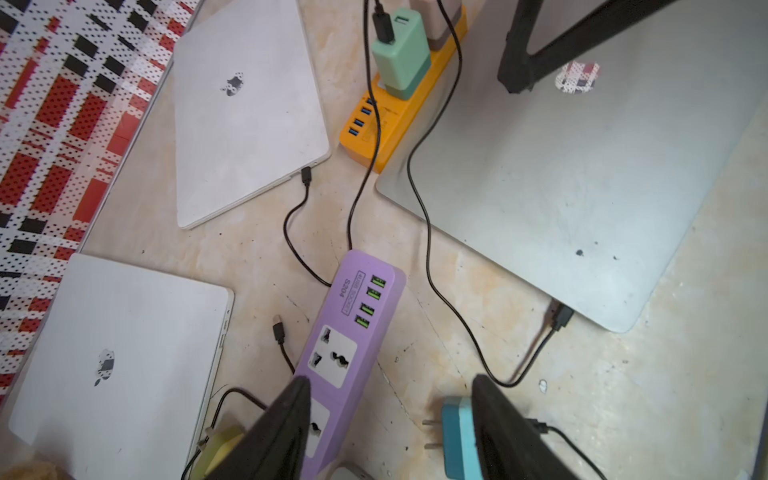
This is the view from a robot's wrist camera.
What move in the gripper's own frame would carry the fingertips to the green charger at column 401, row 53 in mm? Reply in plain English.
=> The displacement from the fingertips to the green charger at column 401, row 53 in the end-effector frame is 11 millimeters right, 112 millimeters up and 175 millimeters forward.
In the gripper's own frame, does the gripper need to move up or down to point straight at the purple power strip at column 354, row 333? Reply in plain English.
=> In the gripper's own frame, pointing straight at the purple power strip at column 354, row 333 requires the gripper to move down.
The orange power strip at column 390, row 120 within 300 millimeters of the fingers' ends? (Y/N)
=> Y
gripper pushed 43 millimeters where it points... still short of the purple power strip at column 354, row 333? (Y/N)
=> Y
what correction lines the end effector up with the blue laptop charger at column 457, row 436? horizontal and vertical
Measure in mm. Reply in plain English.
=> To face the blue laptop charger at column 457, row 436 head-on, the hand should translate 45 millimeters right and 98 millimeters down.
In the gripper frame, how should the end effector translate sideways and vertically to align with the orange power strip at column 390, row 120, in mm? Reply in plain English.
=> The in-plane displacement from the gripper axis to the orange power strip at column 390, row 120 amounts to 3 millimeters right and 67 millimeters up.
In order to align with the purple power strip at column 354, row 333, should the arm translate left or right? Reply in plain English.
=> To bring the tool in line with the purple power strip at column 354, row 333, nudge it left.
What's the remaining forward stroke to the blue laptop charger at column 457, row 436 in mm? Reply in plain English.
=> Looking down the gripper's axis, the fingertips are behind the blue laptop charger at column 457, row 436 by 38 millimeters.
